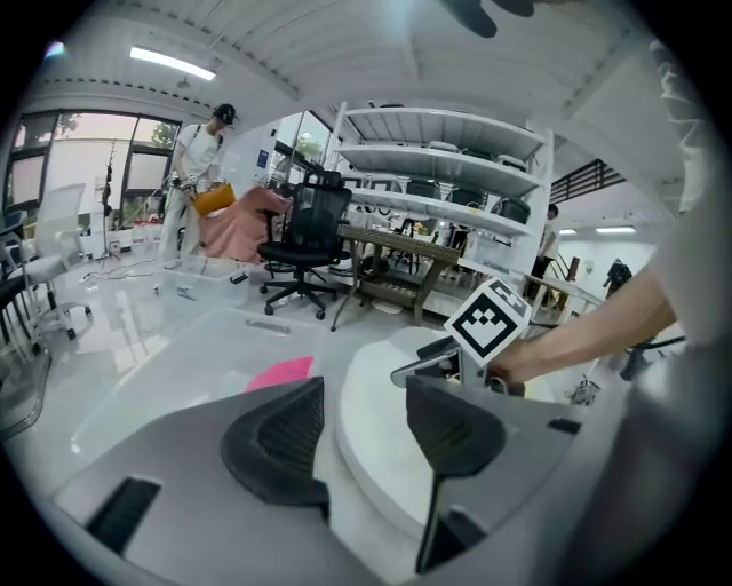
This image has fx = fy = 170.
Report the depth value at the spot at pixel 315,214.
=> The range from the camera to the spot at pixel 315,214 is 140.0 centimeters.
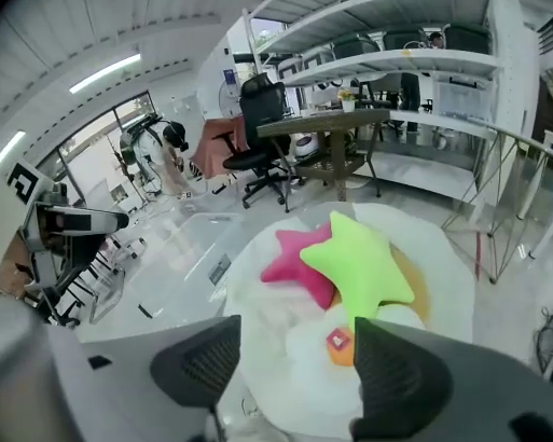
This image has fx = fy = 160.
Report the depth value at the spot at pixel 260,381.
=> The range from the camera to the spot at pixel 260,381 is 31.2 centimeters.
